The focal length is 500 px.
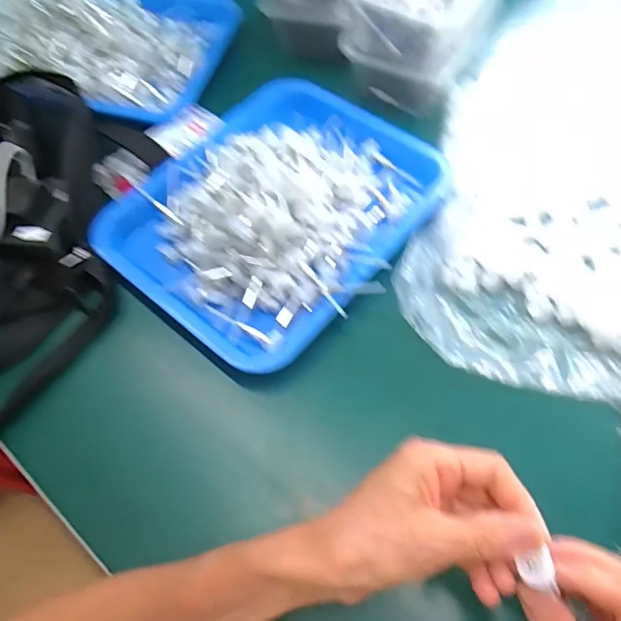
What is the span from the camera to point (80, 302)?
0.436 m

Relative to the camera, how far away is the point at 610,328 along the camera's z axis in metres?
0.411

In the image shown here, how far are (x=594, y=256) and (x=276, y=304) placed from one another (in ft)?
0.924

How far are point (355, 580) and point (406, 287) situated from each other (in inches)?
7.94

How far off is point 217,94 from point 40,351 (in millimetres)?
498

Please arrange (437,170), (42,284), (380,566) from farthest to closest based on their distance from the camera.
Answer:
1. (437,170)
2. (42,284)
3. (380,566)

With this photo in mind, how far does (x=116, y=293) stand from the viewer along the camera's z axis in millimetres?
442

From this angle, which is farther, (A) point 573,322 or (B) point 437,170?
(B) point 437,170

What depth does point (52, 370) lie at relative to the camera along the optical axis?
0.418m

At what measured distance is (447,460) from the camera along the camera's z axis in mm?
263

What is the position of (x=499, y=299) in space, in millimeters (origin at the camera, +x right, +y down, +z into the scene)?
(162, -9, 432)

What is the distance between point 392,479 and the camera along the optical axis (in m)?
0.257

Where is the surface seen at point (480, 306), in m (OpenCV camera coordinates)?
(0.144, -0.003, 0.427)

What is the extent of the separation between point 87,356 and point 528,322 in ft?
1.223

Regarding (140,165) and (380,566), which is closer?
(380,566)

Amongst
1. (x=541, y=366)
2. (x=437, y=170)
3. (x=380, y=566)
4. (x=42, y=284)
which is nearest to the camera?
(x=380, y=566)

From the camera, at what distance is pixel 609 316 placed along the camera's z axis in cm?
41.6

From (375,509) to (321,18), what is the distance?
0.533m

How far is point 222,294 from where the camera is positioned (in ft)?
1.403

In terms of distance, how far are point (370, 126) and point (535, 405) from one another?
1.003ft

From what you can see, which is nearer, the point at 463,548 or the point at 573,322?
the point at 463,548

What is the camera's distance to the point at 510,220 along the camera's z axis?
0.464m

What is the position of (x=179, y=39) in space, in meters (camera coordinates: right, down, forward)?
(-0.152, -0.314, 0.586)
